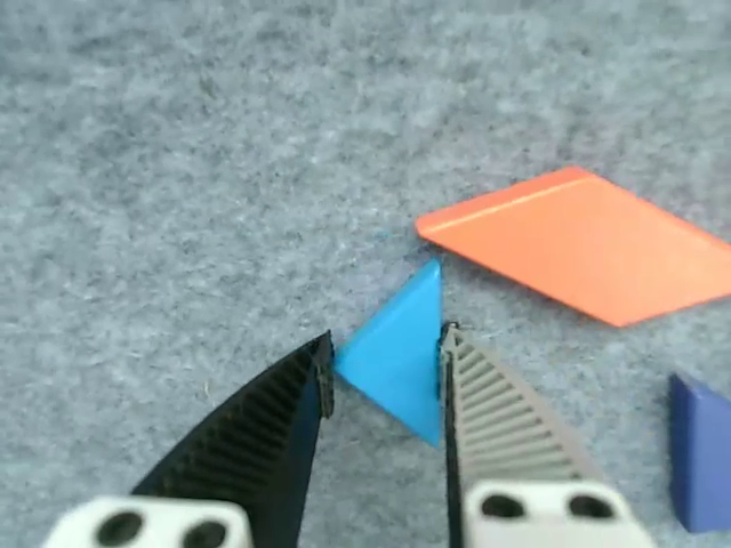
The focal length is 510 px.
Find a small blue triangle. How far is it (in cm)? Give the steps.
Pixel: (400, 360)
Edge pixels: (339, 351), (438, 352)
Apparent size = √((438 - 339)² + (352 - 351)²) = 99 px
True size ≈ 2.3 cm
Distance from the camera = focal length · true size / apparent size = 510 · 2.3 / 99 = 11.8 cm
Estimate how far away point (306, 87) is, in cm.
10.2
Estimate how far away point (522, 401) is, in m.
0.097
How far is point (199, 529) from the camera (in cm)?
7.1
